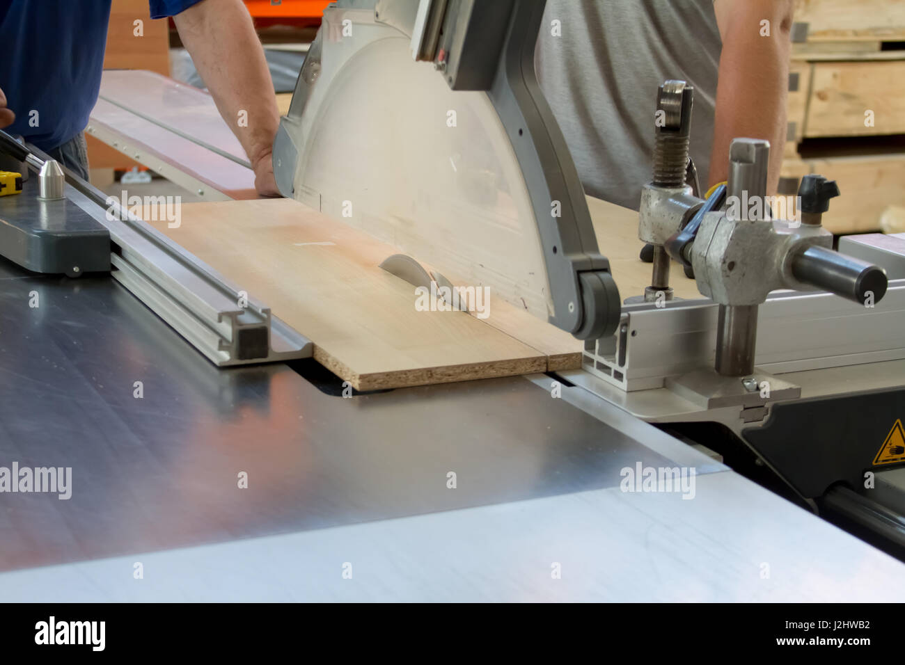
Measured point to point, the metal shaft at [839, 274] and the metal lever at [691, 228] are 0.21m apart.
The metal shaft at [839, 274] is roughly 0.04m across.
